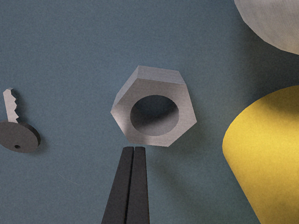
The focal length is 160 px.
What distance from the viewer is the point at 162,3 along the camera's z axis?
0.07m

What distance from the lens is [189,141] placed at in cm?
11.7

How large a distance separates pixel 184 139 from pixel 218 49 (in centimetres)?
6.3

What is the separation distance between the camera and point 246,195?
0.09 metres

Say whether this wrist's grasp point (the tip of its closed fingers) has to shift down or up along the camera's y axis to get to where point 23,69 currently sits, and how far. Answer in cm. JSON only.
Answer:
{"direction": "up", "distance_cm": 4.8}

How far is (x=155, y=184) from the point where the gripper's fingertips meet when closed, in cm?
6.0

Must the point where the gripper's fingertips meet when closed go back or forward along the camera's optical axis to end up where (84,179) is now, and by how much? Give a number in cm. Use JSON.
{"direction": "forward", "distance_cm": 3.4}

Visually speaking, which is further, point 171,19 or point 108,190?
point 108,190

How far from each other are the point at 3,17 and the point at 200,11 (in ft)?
0.30

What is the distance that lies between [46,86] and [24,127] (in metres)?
0.04

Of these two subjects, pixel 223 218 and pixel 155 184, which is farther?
pixel 223 218

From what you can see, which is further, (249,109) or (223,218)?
(223,218)

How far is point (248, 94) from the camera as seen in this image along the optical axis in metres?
0.10

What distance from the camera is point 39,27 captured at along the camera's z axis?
76 mm

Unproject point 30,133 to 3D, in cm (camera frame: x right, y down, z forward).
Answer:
(-7.9, 1.4, 10.6)

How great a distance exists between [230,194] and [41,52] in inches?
7.47

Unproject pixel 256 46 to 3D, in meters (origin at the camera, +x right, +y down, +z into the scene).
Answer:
(0.056, -0.034, 0.082)

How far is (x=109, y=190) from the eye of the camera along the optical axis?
0.15m

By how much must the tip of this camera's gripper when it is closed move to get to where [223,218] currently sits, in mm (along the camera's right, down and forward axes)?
(94, 97, 78)

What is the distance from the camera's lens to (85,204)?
15.9 cm

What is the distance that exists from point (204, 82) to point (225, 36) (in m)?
0.03

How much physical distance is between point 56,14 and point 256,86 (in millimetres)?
113

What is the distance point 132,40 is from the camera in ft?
0.26

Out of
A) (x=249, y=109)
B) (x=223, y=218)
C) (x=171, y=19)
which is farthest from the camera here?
(x=223, y=218)

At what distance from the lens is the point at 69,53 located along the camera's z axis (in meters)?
0.08

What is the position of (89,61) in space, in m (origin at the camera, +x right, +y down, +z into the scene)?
(-0.032, -0.027, 0.085)

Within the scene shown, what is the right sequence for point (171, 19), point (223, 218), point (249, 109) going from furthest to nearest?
point (223, 218) → point (249, 109) → point (171, 19)
